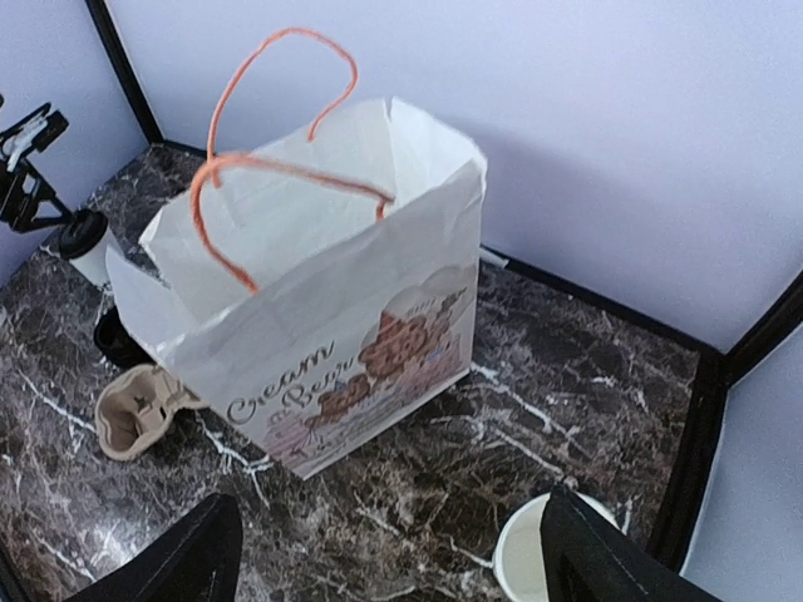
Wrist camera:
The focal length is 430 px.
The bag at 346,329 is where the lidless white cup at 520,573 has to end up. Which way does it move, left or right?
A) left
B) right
A
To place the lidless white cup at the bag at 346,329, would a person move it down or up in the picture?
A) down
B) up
B
